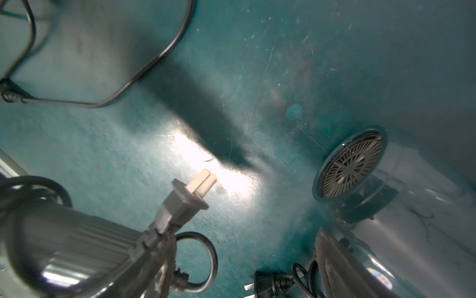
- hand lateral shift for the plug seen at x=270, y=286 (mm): 29 to the right
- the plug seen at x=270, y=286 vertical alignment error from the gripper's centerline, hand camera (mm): 129 down
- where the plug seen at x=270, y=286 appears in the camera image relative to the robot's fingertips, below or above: below
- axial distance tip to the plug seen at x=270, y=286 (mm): 40
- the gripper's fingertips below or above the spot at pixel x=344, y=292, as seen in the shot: above
